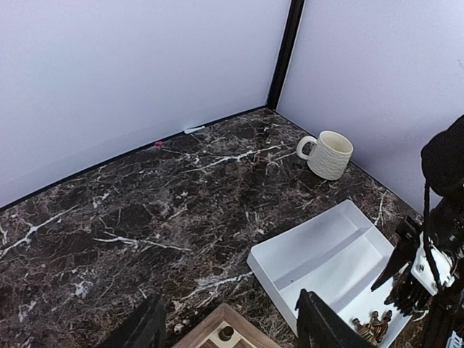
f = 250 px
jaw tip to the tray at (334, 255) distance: 38.9cm
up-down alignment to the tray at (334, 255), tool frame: 21.6cm down
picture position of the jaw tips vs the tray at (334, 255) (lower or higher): lower
